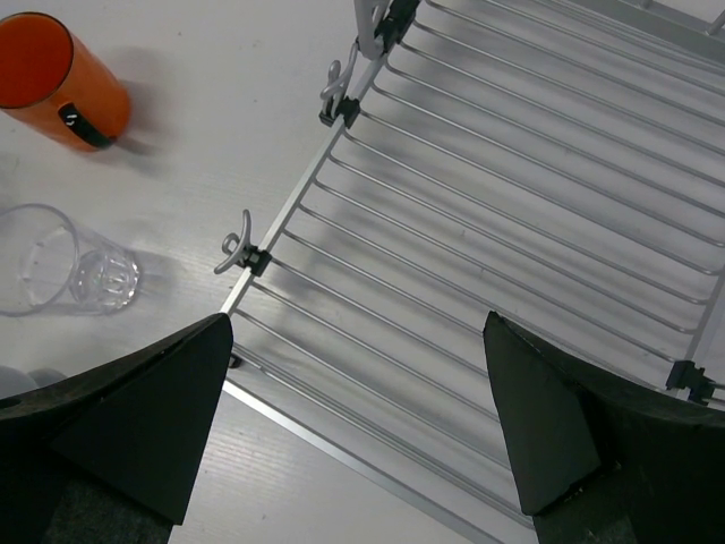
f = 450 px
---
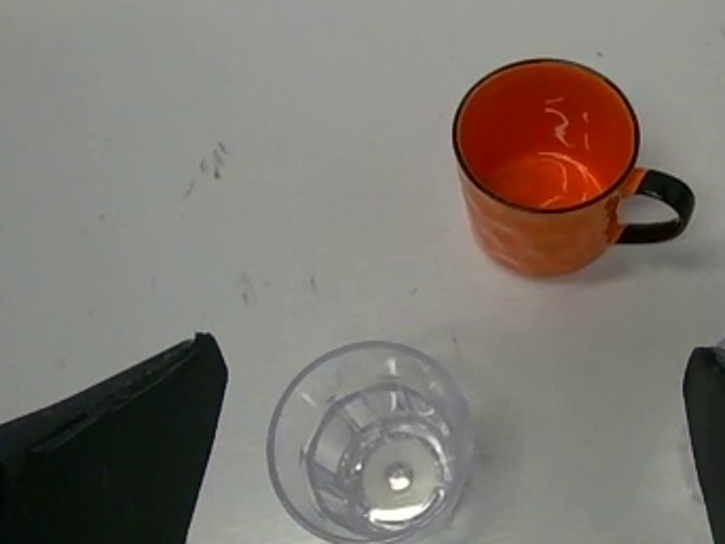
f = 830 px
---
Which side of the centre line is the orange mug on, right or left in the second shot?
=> Right.
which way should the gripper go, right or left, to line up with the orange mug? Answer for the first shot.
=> Left.
